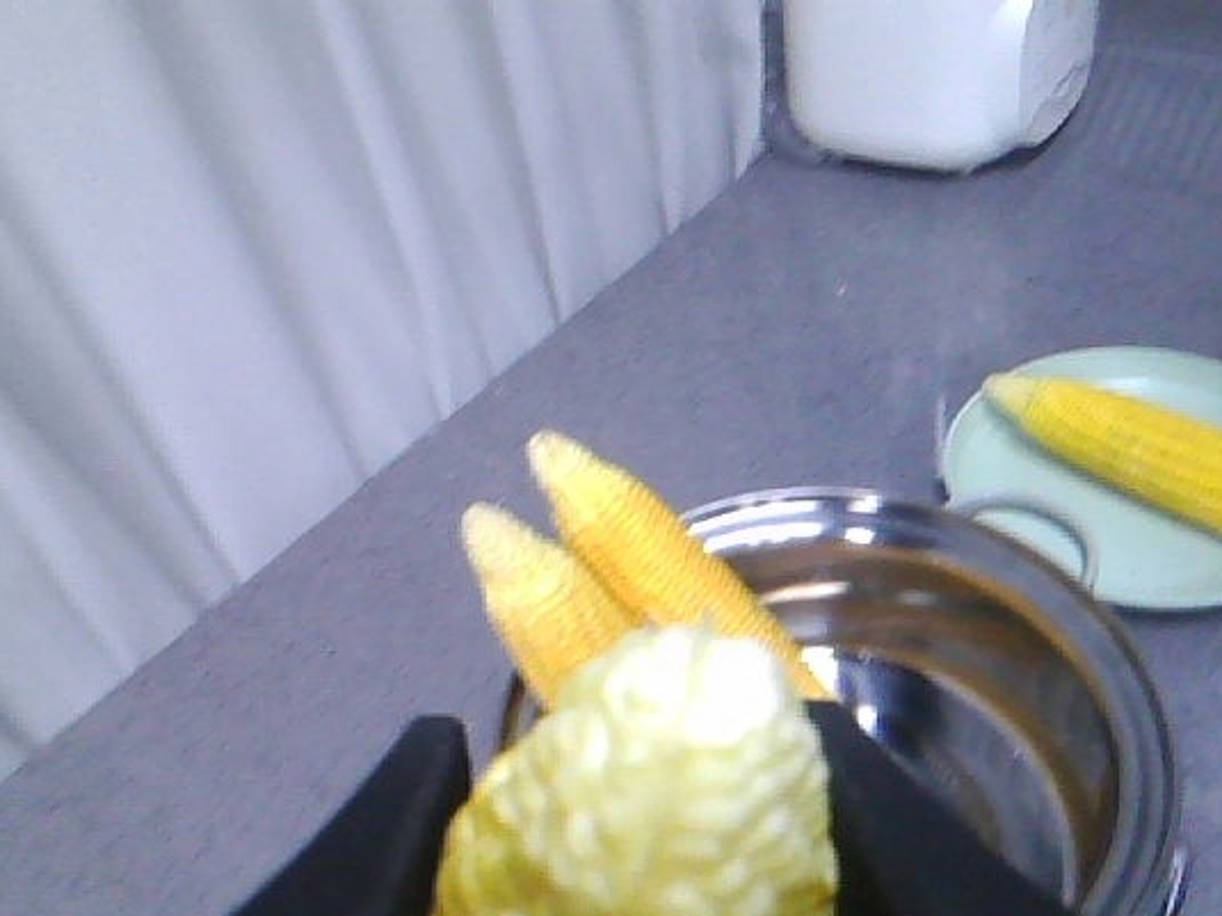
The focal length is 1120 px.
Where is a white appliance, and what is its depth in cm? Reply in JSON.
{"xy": [946, 85], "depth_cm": 80.1}
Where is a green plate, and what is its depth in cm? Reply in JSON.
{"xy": [1159, 560], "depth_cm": 57.9}
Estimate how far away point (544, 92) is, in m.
0.726
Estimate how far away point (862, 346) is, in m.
0.752
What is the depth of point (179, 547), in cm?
65.6
